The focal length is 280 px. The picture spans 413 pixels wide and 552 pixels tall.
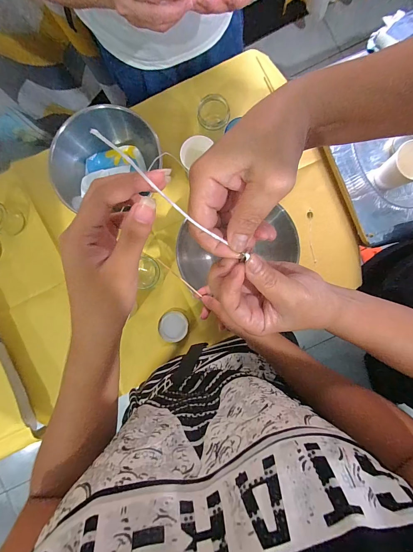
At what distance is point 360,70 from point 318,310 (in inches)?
7.09

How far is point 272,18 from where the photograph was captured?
1259 millimetres

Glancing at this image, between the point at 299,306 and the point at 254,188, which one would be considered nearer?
the point at 254,188

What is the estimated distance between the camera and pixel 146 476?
0.659ft

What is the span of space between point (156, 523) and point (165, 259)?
0.519 m

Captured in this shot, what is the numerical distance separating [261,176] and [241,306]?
110 mm

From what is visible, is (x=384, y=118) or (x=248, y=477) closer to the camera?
(x=248, y=477)

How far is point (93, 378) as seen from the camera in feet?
0.752

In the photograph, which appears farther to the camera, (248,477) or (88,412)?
(88,412)

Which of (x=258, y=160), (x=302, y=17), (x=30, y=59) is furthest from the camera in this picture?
(x=302, y=17)

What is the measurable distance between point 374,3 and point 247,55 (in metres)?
1.148

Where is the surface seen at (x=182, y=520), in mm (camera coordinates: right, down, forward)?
(-16, 159, 180)

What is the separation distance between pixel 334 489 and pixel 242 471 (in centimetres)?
6.0

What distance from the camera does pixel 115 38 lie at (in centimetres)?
55.6

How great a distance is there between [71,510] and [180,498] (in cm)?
7.7

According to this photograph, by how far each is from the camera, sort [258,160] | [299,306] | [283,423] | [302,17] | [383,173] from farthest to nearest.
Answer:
[302,17]
[383,173]
[299,306]
[283,423]
[258,160]

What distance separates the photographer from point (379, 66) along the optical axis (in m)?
0.192

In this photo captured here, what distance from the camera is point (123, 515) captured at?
180mm

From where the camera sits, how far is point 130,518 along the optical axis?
0.584ft

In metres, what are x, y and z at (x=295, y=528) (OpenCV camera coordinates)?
(0.051, 0.144, 0.158)

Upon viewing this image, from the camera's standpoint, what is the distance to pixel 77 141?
58.2 centimetres

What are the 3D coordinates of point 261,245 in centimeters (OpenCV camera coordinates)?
(11.7, -6.4, 58.6)

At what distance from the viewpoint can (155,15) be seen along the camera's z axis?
0.359 m
